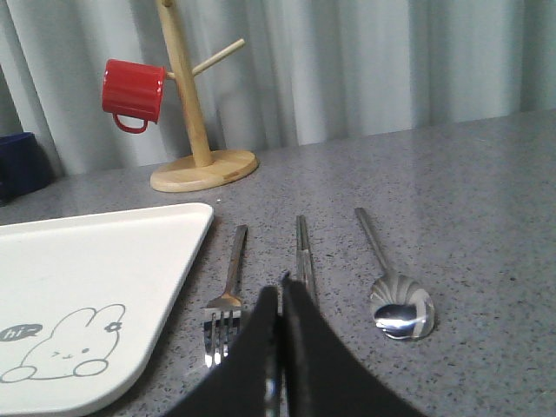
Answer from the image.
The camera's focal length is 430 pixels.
Where along the depth axis is the chopsticks near 301,248, counting from the camera? A rough figure will do.
Answer:
Depth: 36 cm.
Out of the point at 304,321 and the point at 150,186, which is closer in?
Answer:
The point at 304,321 is the nearer one.
distance from camera to the point at 170,378? A rough figure will do.
Answer:
Around 24 cm.
Is the point at 76,325 farther from the camera than the point at 105,403?
Answer:
yes
Find the distance between the point at 96,354 and the camera. A rough figure will do.
Answer:
Roughly 27 cm.
What's the length of the vector from the point at 170,378 to the chopsticks near 301,248? A rough figure will do.
Answer:
They're about 15 cm apart.
How far does the camera sit from the point at 44,129? A rough figure will do.
Answer:
Somewhere near 69 cm.
